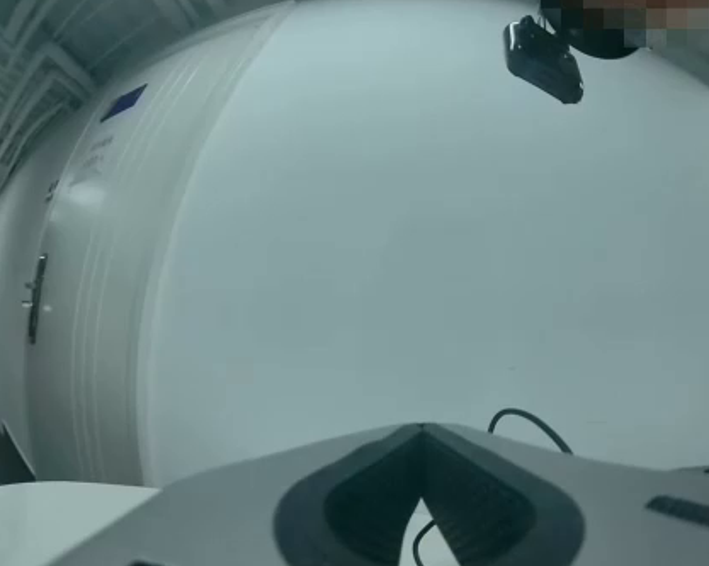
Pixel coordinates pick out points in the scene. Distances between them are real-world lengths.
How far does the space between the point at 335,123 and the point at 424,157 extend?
186 millimetres

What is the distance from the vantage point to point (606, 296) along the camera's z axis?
0.27m

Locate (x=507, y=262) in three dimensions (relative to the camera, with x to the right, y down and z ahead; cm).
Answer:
(21.8, -3.3, 32.5)

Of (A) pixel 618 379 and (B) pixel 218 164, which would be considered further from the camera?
(B) pixel 218 164

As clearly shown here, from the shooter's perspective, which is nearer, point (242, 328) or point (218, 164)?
point (242, 328)

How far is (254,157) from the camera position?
482 mm

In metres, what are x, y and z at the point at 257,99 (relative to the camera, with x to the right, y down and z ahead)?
(-0.236, -0.411, 0.526)

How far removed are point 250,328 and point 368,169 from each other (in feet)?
1.04

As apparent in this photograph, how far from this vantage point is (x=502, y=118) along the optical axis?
37.7 centimetres

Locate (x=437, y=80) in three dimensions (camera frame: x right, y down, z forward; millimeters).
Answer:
(144, -413, 428)

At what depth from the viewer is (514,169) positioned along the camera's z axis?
0.35m

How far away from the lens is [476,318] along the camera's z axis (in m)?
0.32

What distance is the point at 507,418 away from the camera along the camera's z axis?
280mm

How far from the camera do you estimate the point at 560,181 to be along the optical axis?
328mm

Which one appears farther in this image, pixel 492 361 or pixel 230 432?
pixel 230 432

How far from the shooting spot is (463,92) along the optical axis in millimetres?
408

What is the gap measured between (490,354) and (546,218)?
0.23 metres

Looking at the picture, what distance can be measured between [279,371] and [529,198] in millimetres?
474

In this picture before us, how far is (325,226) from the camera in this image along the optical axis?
0.41m

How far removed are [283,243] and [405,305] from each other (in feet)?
0.72

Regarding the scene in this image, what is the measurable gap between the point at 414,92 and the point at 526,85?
24.0 cm
